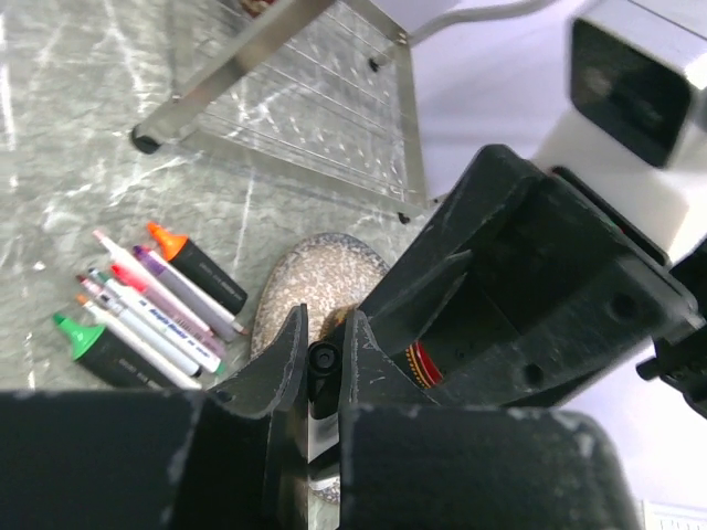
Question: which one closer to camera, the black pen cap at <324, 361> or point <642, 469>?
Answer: black pen cap at <324, 361>

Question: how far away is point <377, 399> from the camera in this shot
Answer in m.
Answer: 0.076

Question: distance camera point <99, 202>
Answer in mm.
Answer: 307

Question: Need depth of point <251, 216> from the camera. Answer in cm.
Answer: 41.6

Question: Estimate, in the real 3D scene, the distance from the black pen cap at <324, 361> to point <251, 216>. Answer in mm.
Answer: 337

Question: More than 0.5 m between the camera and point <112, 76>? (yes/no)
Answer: No

